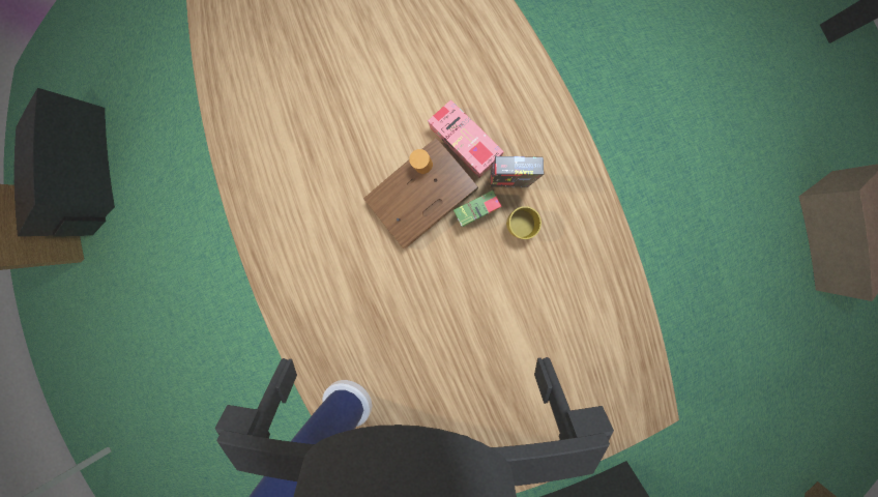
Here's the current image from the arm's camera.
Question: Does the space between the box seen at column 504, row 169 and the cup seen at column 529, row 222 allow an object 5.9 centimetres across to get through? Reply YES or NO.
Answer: NO

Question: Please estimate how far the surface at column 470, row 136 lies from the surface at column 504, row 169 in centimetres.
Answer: 11.4

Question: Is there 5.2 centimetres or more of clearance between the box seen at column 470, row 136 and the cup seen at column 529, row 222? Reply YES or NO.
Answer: YES

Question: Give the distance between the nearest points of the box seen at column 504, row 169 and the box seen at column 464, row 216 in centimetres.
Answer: 1.0

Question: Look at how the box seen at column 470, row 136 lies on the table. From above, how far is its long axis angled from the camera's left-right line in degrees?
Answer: 47

